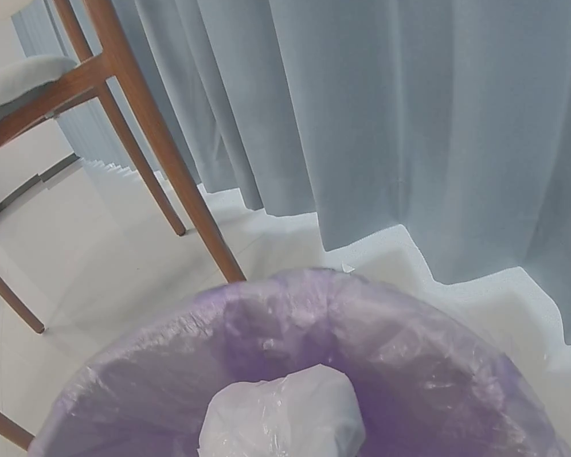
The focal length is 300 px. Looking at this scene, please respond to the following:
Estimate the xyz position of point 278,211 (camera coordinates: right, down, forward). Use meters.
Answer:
(-0.015, -0.034, 0.613)

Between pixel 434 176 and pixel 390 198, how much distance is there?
3.69 inches

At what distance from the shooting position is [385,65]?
35.3 cm

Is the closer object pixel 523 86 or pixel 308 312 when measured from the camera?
pixel 308 312

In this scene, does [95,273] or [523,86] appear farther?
[95,273]

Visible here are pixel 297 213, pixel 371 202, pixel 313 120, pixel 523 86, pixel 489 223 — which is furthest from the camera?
pixel 297 213

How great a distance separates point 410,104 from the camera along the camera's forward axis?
37.2 centimetres

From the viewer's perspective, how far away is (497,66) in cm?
21.5

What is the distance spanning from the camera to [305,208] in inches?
23.28

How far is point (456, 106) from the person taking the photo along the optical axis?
271mm

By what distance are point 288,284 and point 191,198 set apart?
0.841 ft

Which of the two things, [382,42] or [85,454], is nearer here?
[85,454]

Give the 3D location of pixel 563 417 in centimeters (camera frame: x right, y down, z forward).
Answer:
(30.3, 18.5, 19.1)

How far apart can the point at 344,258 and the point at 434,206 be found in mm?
182

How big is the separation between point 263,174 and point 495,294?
440mm

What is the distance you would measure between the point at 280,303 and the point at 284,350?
25 millimetres

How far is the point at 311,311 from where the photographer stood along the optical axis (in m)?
0.13

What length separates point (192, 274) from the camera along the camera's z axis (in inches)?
23.68

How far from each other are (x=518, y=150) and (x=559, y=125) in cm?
5.7

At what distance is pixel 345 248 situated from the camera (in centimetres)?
51.7

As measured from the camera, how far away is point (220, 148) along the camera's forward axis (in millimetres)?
655

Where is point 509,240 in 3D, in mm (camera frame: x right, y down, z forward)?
(279, 1, 315)

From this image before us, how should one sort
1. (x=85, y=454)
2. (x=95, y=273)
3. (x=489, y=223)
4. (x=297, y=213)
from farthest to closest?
(x=95, y=273) → (x=297, y=213) → (x=489, y=223) → (x=85, y=454)
